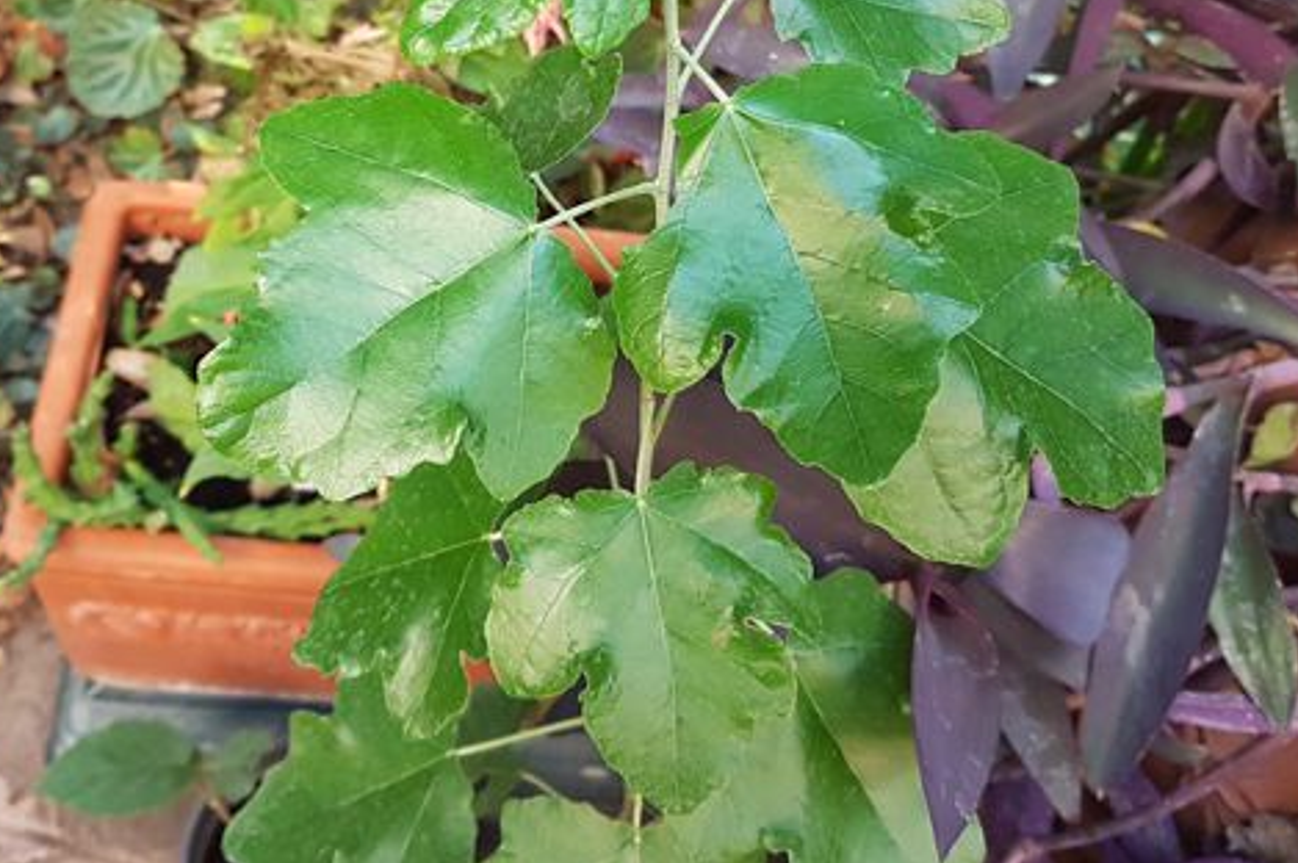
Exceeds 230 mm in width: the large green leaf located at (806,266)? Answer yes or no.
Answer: no
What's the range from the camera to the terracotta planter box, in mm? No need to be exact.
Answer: ~1122 mm
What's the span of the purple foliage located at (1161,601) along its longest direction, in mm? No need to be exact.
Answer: ~141 mm
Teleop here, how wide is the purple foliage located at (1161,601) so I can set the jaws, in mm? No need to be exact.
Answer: ~33 mm
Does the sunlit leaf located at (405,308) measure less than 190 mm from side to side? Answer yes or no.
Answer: yes
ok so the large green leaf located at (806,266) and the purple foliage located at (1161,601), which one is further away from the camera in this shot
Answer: the purple foliage
